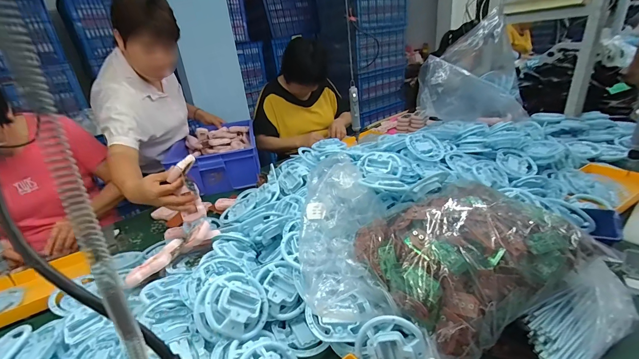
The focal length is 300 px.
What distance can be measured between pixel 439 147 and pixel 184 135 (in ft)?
3.301

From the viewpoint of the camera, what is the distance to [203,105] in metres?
2.458

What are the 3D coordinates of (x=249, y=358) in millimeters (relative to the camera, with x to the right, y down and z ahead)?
(-102, 259, 437)

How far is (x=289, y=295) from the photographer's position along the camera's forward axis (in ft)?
1.760

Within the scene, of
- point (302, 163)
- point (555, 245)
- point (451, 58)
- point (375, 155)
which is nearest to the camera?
point (555, 245)

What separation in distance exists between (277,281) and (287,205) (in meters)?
0.208

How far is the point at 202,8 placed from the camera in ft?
6.951

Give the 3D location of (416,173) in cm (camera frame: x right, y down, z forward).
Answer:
(23.1, -1.3, 72.2)

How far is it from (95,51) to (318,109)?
1.937 metres

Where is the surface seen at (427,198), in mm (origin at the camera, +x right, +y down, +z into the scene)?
(199, 35, 559)

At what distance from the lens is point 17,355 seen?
47.8 cm

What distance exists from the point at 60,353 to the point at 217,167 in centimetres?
64.7

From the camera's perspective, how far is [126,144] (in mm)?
907

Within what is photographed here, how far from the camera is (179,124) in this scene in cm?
123.2

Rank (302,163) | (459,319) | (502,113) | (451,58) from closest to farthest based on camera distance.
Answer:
(459,319) → (302,163) → (502,113) → (451,58)

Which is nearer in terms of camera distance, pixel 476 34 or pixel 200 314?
pixel 200 314

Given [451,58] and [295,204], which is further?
[451,58]

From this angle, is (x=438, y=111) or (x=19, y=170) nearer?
(x=19, y=170)

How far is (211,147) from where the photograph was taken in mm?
1328

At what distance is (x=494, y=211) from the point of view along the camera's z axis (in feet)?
1.662

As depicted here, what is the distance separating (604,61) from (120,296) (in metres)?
1.673

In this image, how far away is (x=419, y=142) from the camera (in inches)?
31.57

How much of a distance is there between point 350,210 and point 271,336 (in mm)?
271
